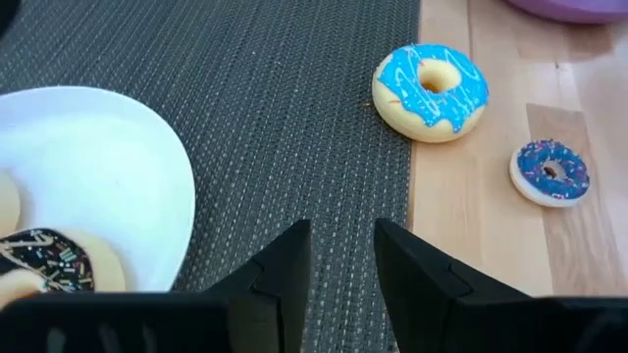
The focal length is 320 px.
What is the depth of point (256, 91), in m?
0.246
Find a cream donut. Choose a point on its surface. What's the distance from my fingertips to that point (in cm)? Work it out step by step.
Where the fingertips would meet: at (345, 235), depth ≈ 11.0 cm
Cream donut: at (430, 87), depth ≈ 23.5 cm
Ahead = object depth - fingertip depth = 23.5 - 11.0 = 12.5 cm
Right of the fingertips ≈ 7.4 cm
Down from the fingertips ≈ -8.8 cm
Total distance = √(ahead² + right² + down²) = √(12.5² + 7.4² + (-8.8)²) = 17.0 cm
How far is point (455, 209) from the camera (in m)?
0.208
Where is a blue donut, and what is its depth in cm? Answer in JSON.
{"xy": [544, 151], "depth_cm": 21.3}
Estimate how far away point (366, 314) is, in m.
0.177
